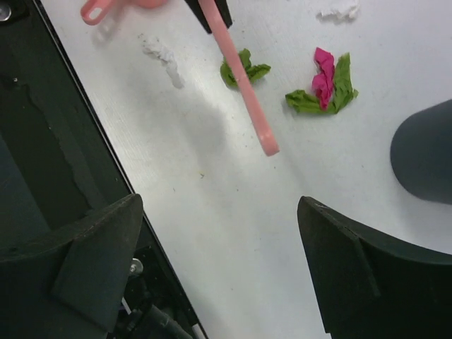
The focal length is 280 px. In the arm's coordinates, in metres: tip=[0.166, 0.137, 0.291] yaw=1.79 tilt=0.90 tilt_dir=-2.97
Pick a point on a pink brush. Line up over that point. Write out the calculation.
Pink brush: pixel (256, 112)
Where the gripper would land: (210, 186)
Offset right in the image ≈ 0.026 m
Offset up in the image ≈ 0.056 m
Image right, in the arm's axes = (cos(yaw), sin(yaw)) = (cos(1.79), sin(1.79)) = (-0.217, 0.976)
Image up, in the arm's axes = (-sin(yaw), cos(yaw)) = (-0.976, -0.217)
Move = offset right × image right + offset up × image up = 0.026 × (-0.217, 0.976) + 0.056 × (-0.976, -0.217) = (-0.060, 0.013) m
Target = tip + move = (0.166, 0.137) + (-0.060, 0.013) = (0.106, 0.150) m
Length of the move = √((-0.060)² + 0.013²) = 0.061 m
Lined up before the move (within 0.02 m)? 0.061 ≥ 0.02, so no
